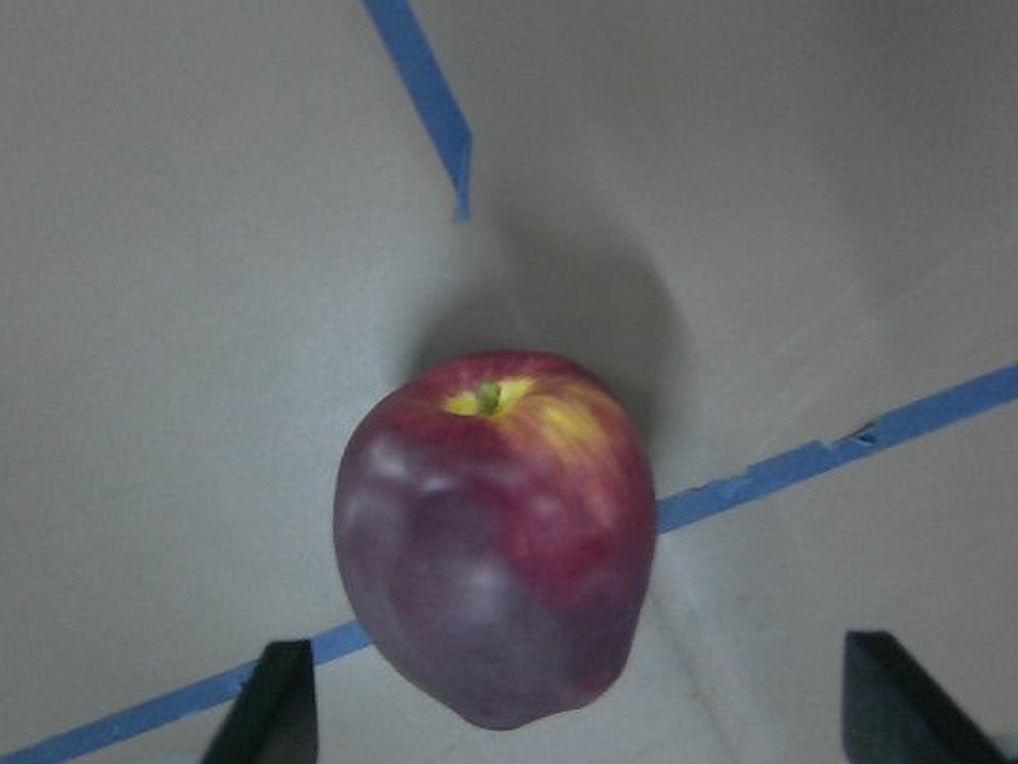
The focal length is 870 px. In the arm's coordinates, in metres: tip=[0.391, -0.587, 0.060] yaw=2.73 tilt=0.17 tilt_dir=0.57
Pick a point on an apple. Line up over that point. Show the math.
Apple: at (494, 497)
Where the gripper would land: (575, 615)
Offset right in the picture ≈ -0.017 m
Offset up in the picture ≈ 0.023 m
Picture right, in the arm's axes = (cos(yaw), sin(yaw)) = (cos(2.73), sin(2.73)) = (-0.916, 0.400)
Picture up, in the arm's axes = (-sin(yaw), cos(yaw)) = (-0.400, -0.916)
Move = offset right × picture right + offset up × picture up = -0.017 × (-0.916, 0.400) + 0.023 × (-0.400, -0.916) = (0.006, -0.028) m
Target = tip + move = (0.391, -0.587) + (0.006, -0.028) = (0.397, -0.615) m
Length of the move = √(0.006² + (-0.028)²) = 0.029 m
Lined up already (within 0.02 m)? 0.029 ≥ 0.02, so no
